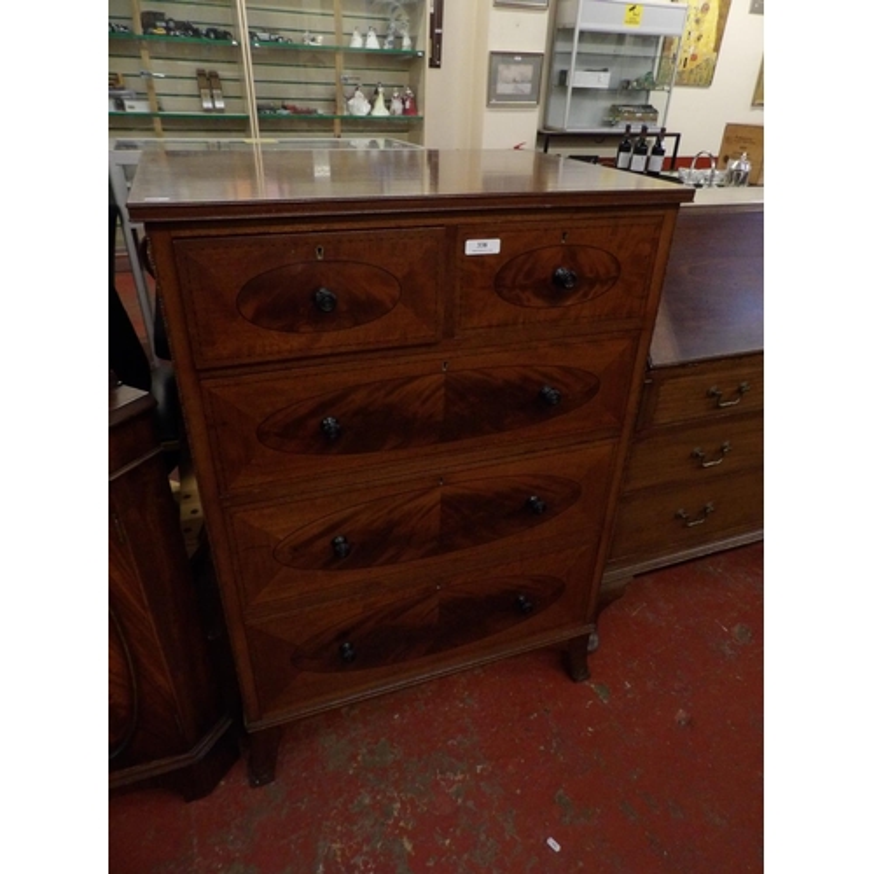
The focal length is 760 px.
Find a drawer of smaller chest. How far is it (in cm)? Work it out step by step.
Pixel: (409, 411)
Edges: (210, 439), (630, 380)
Apparent span = √((630 - 210)² + (439 - 380)²) = 424 px
Real span ≈ 70.9 cm
Distance from the camera = focal length × real span / apparent span = 760 × 70.9 / 424 = 127.1 cm
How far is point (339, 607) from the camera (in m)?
1.42
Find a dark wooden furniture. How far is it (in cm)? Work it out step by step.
Pixel: (401, 399)
Edges: (264, 782), (427, 152)
Apparent span = √((427 - 264)² + (782 - 152)²) = 651 px
Real span ≈ 109.0 cm
Distance from the camera = focal length × real span / apparent span = 760 × 109.0 / 651 = 127.3 cm
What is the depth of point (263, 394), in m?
1.15
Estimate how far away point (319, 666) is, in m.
1.47
